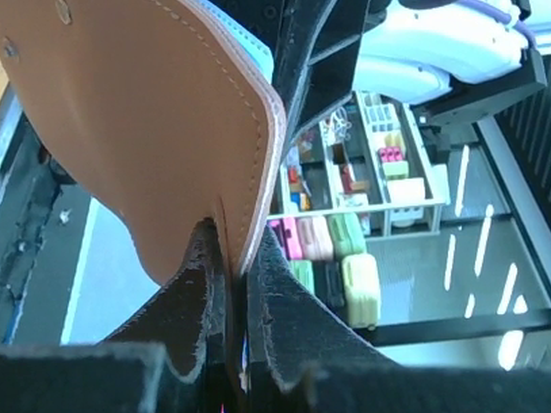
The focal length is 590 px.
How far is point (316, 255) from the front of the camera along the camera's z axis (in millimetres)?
4581

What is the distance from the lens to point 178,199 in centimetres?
14.6

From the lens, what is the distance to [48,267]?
35.5cm

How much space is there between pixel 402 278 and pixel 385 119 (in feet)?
4.519

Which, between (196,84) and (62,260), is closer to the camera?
(196,84)

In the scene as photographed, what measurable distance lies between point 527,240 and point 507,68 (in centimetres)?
449.2

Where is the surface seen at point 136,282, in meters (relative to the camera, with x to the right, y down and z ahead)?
(-0.127, 0.068, 0.532)

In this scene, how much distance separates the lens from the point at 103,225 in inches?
18.40

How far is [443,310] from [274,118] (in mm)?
4710

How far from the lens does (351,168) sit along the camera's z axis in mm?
5005

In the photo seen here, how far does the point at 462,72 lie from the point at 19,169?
355 millimetres

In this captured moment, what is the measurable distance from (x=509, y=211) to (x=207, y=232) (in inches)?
195.98

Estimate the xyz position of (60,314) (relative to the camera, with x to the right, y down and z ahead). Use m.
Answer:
(-0.136, 0.068, 0.366)

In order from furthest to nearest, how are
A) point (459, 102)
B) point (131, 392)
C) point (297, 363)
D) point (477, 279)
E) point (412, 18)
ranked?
point (477, 279)
point (459, 102)
point (412, 18)
point (297, 363)
point (131, 392)

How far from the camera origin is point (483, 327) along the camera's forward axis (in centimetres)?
440.1

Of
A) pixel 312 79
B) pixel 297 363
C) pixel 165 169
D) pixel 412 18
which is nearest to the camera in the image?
pixel 297 363

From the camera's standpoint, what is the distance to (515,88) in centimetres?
49.6

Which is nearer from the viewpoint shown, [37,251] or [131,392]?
[131,392]

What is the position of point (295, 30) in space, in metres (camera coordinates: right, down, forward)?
(0.006, -0.051, 0.167)

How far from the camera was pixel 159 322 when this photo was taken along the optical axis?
8.4cm

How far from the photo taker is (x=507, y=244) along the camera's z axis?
4686 mm

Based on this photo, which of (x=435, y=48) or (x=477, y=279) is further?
(x=477, y=279)

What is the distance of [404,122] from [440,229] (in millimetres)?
964
